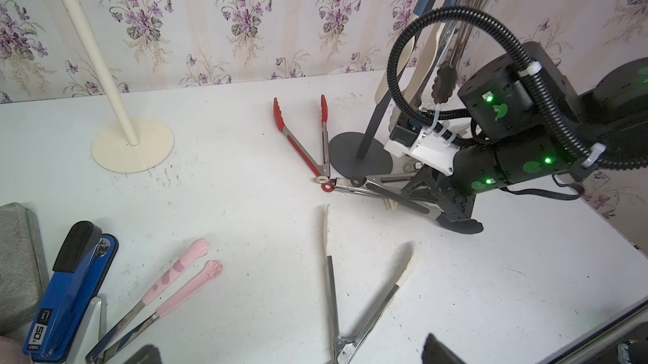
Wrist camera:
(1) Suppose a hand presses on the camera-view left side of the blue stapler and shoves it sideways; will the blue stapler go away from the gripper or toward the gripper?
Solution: toward the gripper
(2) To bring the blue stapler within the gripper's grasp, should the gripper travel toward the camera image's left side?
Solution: yes
